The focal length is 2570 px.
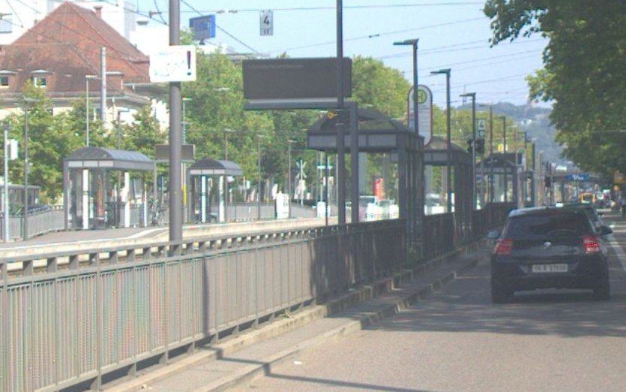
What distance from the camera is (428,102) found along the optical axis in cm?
5713

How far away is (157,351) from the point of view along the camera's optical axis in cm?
1895

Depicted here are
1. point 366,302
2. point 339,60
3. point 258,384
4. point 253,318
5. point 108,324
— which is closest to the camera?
point 108,324

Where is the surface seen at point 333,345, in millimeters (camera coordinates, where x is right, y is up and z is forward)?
(201, -1488, 25901)

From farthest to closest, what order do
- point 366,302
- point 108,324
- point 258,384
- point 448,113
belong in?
point 448,113, point 366,302, point 258,384, point 108,324

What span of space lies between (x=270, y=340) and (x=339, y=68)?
1485 centimetres

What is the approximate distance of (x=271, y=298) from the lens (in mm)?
25605

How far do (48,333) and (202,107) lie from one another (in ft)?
23.2

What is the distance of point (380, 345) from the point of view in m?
28.0

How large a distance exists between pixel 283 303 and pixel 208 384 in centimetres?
678

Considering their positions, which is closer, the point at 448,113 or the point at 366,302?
the point at 366,302

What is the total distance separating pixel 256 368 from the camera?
21806 millimetres

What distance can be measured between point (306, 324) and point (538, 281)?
1063 cm

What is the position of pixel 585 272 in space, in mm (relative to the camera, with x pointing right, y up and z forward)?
(3954, -1100, 37507)

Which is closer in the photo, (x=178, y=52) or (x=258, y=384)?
(x=258, y=384)

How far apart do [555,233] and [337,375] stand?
15821 mm

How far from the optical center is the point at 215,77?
22092 millimetres

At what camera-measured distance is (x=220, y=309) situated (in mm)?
22061

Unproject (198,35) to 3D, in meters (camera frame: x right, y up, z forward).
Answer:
(-0.99, 1.37, 22.14)

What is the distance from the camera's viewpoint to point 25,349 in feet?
48.2

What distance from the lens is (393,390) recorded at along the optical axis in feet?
68.9

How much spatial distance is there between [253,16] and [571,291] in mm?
16669

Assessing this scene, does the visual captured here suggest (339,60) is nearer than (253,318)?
No
